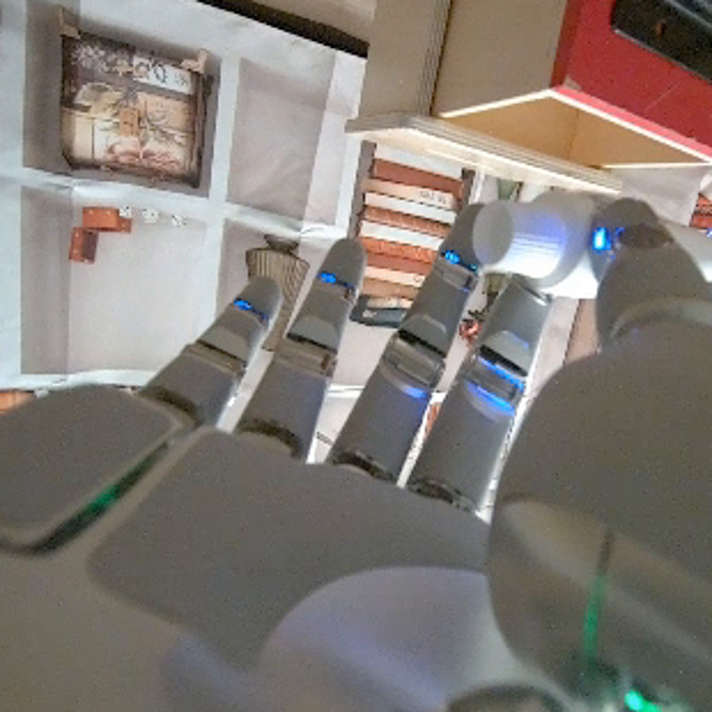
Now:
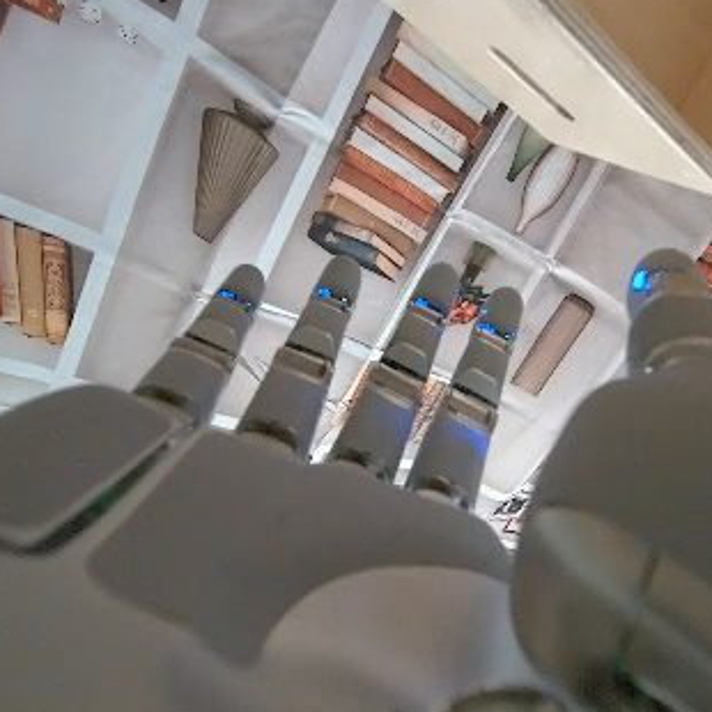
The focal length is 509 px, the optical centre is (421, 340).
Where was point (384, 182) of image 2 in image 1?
[397, 254]
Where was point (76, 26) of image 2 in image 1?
[143, 229]
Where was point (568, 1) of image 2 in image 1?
[459, 130]
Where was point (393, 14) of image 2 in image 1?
[365, 127]
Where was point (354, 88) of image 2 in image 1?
[352, 193]
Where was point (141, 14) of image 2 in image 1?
[184, 203]
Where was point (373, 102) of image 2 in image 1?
[370, 197]
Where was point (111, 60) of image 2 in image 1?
[171, 244]
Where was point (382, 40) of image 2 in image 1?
[361, 149]
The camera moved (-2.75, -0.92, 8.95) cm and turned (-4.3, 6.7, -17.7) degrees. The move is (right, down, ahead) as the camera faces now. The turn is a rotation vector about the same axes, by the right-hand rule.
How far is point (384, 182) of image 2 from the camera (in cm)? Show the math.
In image 1: (397, 254)
Lens distortion: small, but non-square pixels can throw off triangulation
Depth by eye ≈ 56.6 cm
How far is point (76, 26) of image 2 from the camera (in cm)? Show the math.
In image 1: (143, 229)
Lens distortion: small, but non-square pixels can throw off triangulation
Depth by eye ≈ 42.5 cm
